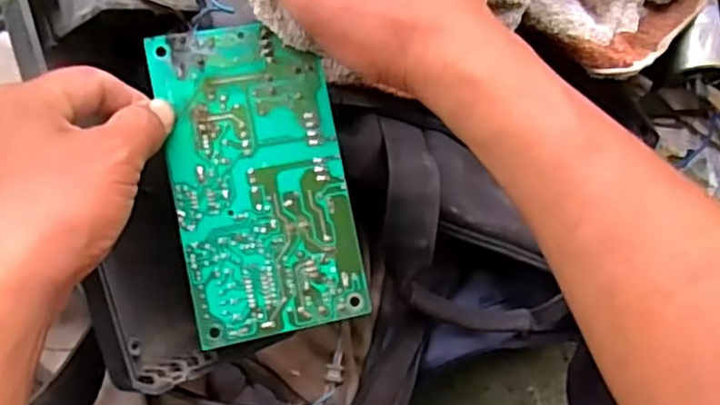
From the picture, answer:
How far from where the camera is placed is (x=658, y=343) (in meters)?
0.259

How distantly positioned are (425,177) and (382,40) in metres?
0.147

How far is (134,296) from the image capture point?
40.5 cm

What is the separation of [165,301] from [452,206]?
0.187 m

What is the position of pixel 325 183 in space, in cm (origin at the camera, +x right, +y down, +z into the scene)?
(-1.9, -1.0, 38.4)

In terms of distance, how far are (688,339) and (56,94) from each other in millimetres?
282

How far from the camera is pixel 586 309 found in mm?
284

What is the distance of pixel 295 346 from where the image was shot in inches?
19.20

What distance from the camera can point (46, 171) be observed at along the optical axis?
0.943ft

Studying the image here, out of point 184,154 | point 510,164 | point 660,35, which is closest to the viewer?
point 510,164

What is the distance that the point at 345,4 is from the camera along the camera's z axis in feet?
0.989

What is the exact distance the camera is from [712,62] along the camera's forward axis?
605 mm

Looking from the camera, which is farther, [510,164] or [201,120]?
[201,120]

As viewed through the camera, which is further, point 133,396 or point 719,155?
point 719,155

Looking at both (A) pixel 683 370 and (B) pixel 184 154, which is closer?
(A) pixel 683 370

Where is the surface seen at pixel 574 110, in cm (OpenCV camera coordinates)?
(8.5, -3.6, 28.3)

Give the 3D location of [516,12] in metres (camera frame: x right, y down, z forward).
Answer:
(0.096, -0.117, 0.438)

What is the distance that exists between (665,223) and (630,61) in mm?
284

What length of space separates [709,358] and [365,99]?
25.9cm

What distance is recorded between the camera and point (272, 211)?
0.378 m

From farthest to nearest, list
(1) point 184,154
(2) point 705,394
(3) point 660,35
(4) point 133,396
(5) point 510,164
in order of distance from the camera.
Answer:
1. (3) point 660,35
2. (4) point 133,396
3. (1) point 184,154
4. (5) point 510,164
5. (2) point 705,394

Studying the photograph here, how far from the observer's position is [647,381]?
0.266 meters

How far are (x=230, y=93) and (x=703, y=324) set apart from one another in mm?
249
